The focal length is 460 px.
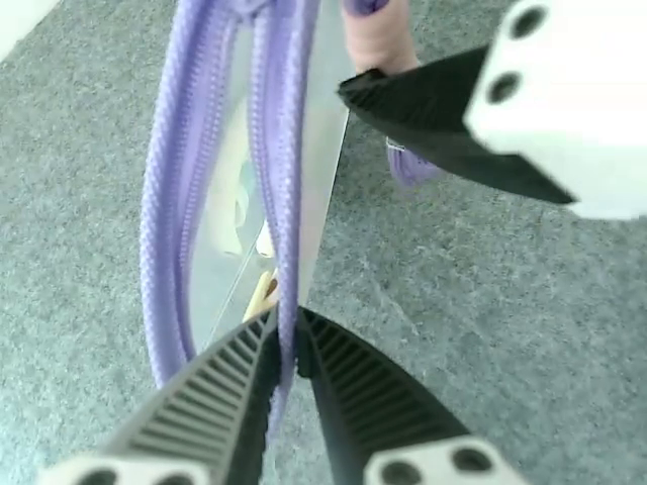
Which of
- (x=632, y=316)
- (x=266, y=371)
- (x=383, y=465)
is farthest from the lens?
(x=632, y=316)

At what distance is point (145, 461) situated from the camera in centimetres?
7.4

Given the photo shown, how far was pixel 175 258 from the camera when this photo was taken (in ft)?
0.402

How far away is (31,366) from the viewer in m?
0.275

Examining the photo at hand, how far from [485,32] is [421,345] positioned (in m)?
0.172

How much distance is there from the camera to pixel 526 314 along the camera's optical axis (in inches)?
9.18

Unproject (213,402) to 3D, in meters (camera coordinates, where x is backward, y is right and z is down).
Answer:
(-0.090, -0.020, 0.032)

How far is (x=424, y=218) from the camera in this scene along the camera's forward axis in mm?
249

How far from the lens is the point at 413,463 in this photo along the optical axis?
2.82 inches

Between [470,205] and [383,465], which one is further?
[470,205]

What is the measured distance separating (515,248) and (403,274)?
58mm

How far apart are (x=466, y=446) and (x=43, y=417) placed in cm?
27.8

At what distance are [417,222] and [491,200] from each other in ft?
0.131

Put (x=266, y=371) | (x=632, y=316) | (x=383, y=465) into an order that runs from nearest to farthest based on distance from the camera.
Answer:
(x=383, y=465), (x=266, y=371), (x=632, y=316)

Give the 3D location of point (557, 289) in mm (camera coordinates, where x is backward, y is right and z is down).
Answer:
(-232, 121, 25)

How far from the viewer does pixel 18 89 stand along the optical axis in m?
0.287

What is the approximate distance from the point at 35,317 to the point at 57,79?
5.74 inches

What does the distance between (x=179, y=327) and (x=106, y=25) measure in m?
0.232

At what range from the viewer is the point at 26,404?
0.896ft

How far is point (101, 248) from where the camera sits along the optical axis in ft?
0.895

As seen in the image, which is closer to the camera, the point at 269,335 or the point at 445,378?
the point at 269,335

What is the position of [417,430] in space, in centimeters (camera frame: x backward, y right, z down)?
(-8.2, 1.8, 3.4)

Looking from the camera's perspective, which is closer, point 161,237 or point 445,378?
point 161,237
